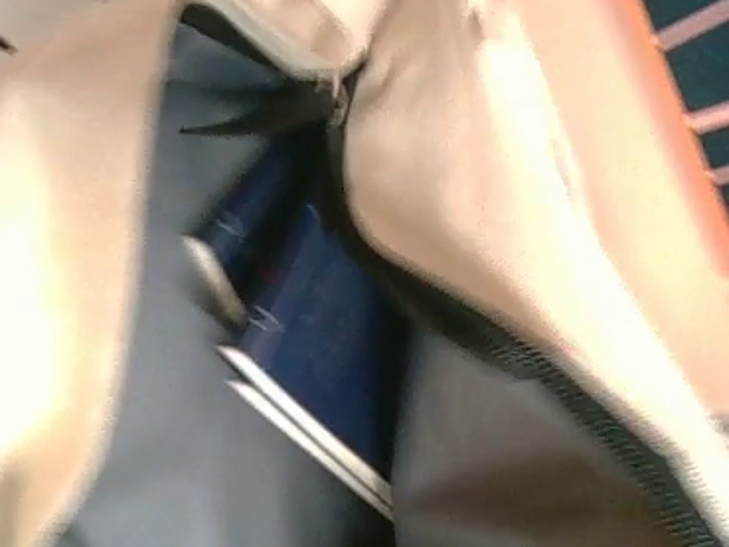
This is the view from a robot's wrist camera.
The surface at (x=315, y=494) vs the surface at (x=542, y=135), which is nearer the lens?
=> The surface at (x=542, y=135)
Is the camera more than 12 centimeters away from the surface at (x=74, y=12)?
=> Yes
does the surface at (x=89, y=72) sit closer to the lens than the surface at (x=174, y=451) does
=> Yes
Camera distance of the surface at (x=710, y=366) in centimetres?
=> 77.5 centimeters
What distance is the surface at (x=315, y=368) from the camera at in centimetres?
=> 29.5 centimeters
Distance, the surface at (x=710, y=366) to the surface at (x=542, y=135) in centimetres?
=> 62.4 centimeters
